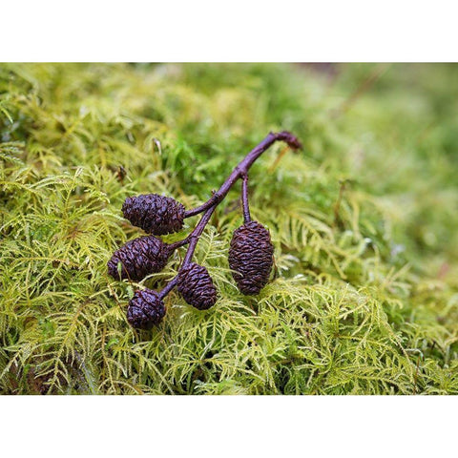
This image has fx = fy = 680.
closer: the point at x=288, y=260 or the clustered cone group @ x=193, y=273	the clustered cone group @ x=193, y=273
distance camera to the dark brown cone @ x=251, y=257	166 millimeters
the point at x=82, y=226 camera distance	175 millimeters
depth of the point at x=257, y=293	168 millimeters
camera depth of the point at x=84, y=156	194 millimeters
